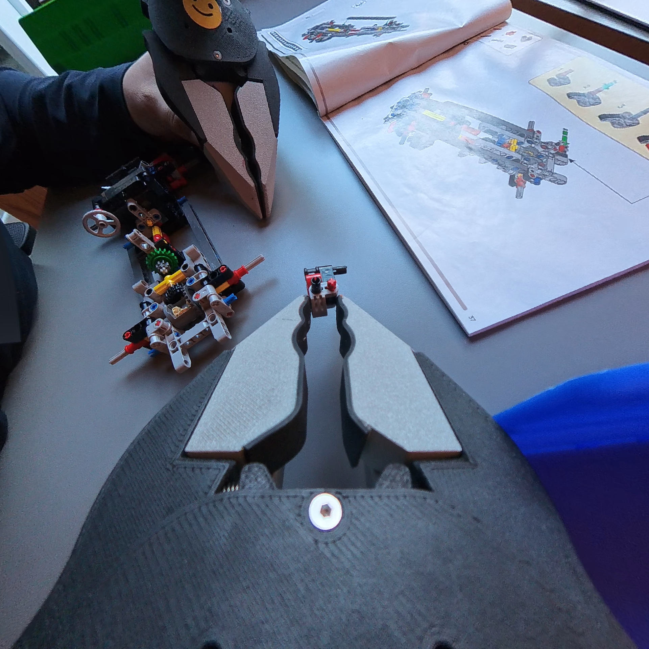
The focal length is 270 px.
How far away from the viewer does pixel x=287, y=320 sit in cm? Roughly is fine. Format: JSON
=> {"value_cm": 11}
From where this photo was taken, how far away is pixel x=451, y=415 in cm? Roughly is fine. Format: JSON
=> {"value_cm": 7}
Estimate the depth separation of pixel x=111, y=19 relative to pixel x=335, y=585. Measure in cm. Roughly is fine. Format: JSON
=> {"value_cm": 37}
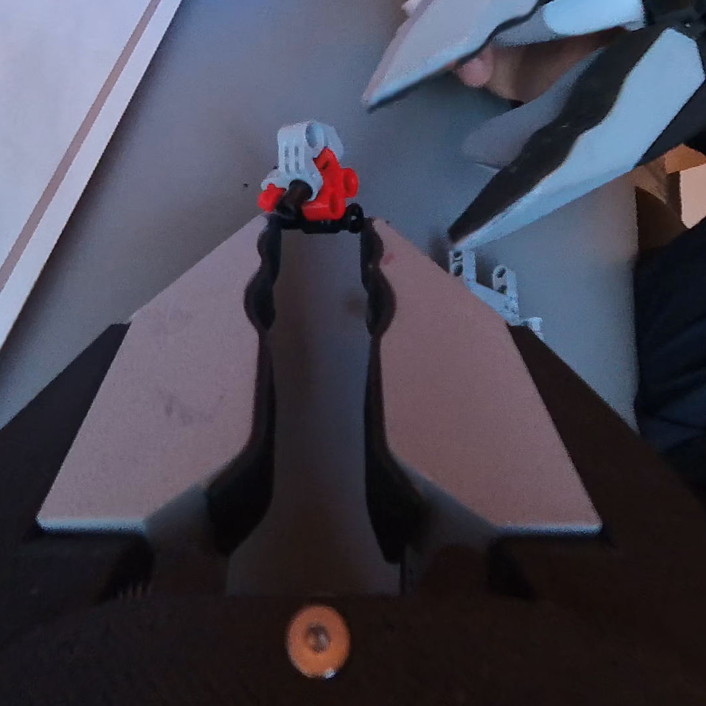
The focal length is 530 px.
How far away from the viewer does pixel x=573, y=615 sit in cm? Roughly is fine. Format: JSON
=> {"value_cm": 6}
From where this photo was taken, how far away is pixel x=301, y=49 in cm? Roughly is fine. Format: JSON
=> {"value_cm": 19}
